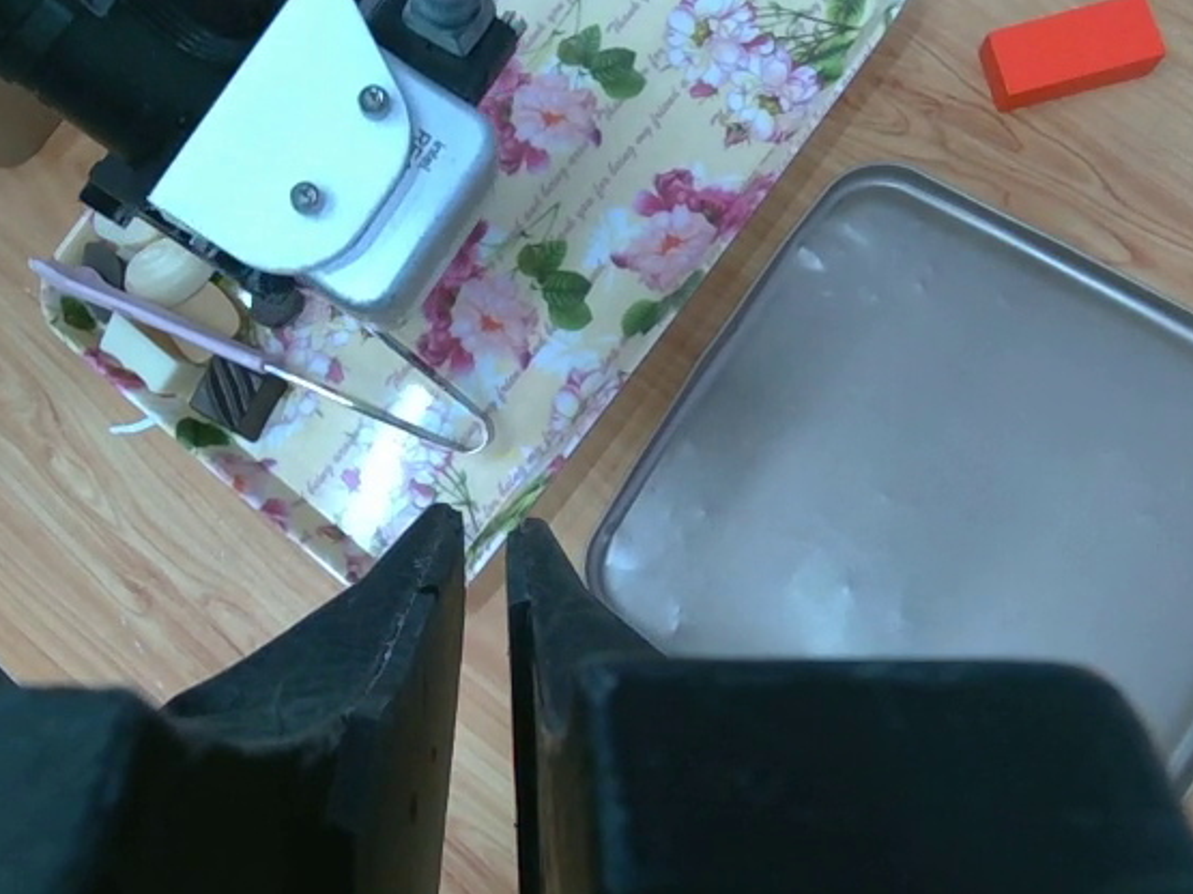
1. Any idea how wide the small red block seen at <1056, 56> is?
2.7 centimeters
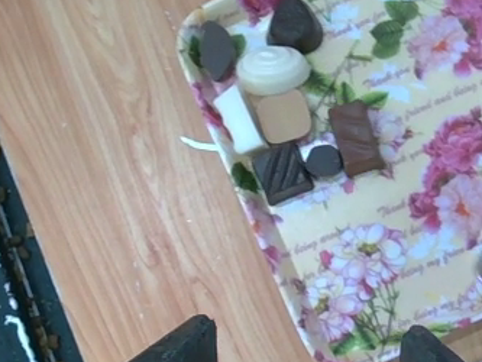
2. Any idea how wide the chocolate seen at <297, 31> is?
2.8 centimeters
